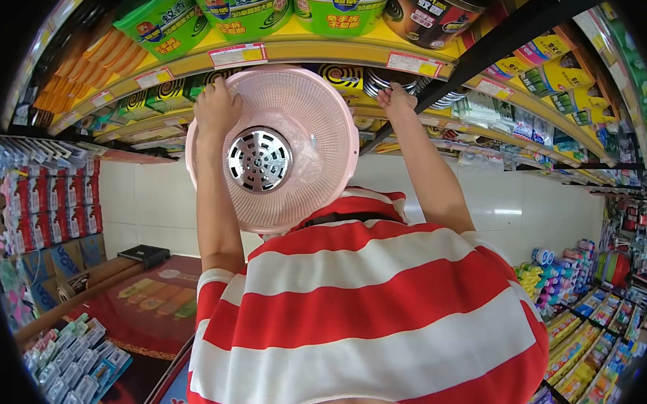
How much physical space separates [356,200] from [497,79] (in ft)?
1.20

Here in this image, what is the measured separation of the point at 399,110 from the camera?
1.220 ft

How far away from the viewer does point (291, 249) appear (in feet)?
0.89

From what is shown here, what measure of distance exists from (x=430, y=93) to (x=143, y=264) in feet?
5.50

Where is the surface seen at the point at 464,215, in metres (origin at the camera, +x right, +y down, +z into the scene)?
(0.213, 0.018, 0.290)

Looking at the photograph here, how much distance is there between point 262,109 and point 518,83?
55.6cm

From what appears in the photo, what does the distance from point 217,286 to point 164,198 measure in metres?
1.63

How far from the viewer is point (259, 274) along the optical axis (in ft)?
0.77

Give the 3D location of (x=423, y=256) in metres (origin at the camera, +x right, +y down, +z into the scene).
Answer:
(0.100, 0.055, 0.206)

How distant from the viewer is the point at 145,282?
2.920 ft

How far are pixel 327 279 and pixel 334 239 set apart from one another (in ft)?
0.24

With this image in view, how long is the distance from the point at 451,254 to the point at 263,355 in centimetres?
20.4

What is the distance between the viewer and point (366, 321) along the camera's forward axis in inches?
6.61

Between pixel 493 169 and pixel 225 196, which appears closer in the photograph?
pixel 225 196

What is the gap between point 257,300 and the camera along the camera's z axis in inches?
8.04

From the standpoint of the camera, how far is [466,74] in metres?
0.28

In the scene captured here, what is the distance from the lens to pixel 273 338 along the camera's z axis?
0.558 feet

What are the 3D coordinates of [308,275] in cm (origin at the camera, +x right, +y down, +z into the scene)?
(-1.6, 7.7, 22.8)

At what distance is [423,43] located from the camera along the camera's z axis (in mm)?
261
